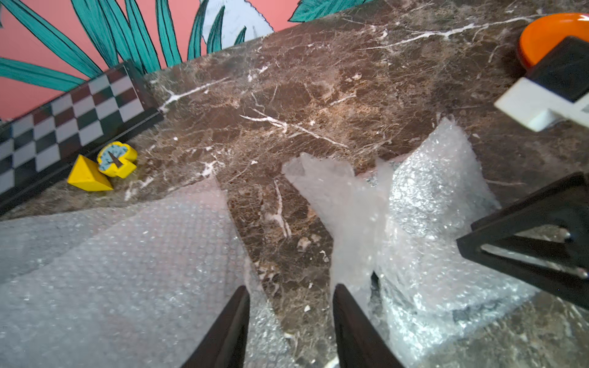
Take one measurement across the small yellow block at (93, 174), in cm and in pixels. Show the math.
Actual span ~ 3.4 cm
Edge pixels: (87, 190), (97, 166)
Span in pixels = sqrt((97 - 87)**2 + (190 - 166)**2) = 26 px
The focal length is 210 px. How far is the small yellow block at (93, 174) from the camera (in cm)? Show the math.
Depth = focal length * actual span / span in pixels = 210 * 3.4 / 26 = 27.5 cm
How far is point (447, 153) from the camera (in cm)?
21.6
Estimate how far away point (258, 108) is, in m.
0.331
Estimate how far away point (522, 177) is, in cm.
23.8
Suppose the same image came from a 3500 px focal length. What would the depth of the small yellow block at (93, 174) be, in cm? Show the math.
Depth = focal length * actual span / span in pixels = 3500 * 3.4 / 26 = 457.7 cm
